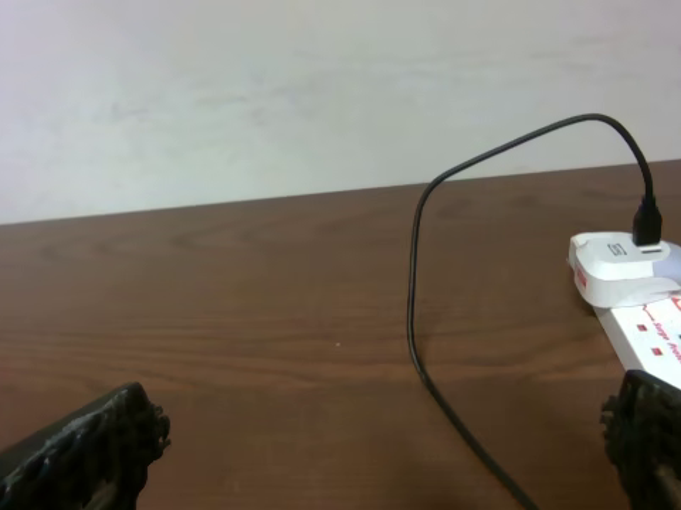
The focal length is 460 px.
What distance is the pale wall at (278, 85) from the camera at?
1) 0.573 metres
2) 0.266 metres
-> 1)
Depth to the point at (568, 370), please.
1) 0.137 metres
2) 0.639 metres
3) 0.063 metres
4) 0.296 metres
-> 4)
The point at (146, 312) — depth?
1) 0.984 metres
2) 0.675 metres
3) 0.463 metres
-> 3)
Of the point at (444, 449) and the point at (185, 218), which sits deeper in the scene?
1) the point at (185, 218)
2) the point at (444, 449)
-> 1)
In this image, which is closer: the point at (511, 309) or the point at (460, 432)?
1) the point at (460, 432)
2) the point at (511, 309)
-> 1)
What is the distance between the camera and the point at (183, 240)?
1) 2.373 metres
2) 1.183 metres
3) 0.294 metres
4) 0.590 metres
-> 4)
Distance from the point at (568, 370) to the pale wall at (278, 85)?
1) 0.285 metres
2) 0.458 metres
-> 2)
